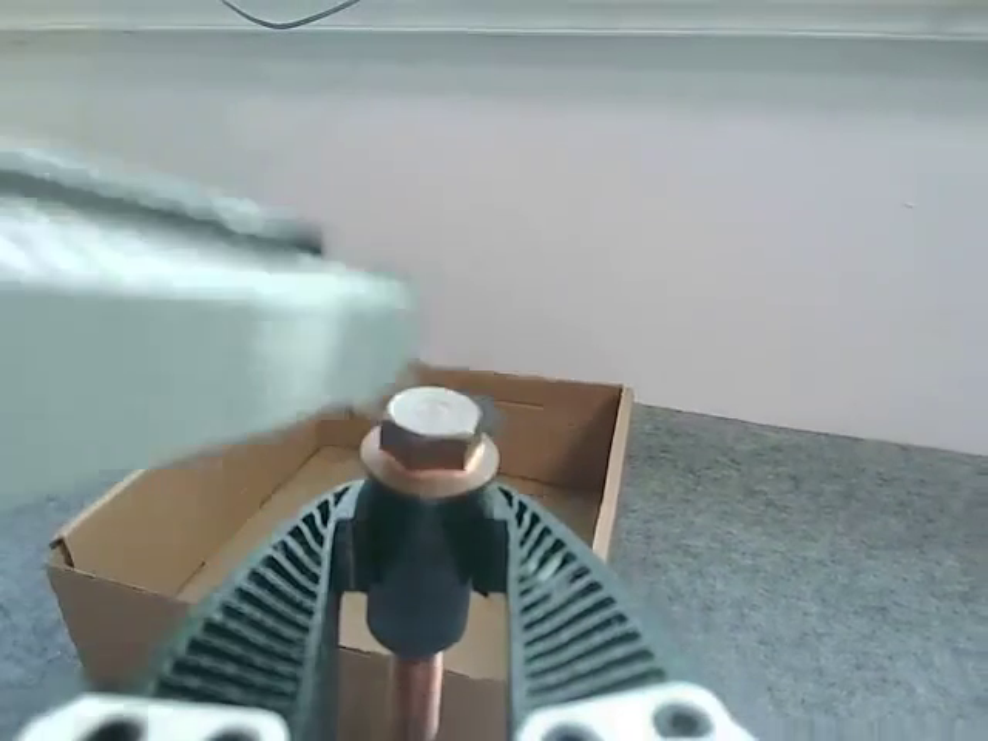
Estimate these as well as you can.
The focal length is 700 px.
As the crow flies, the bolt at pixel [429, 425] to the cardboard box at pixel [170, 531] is 0.231 m.
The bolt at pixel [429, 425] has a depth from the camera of 0.108 m.
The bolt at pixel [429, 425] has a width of 0.016 m.
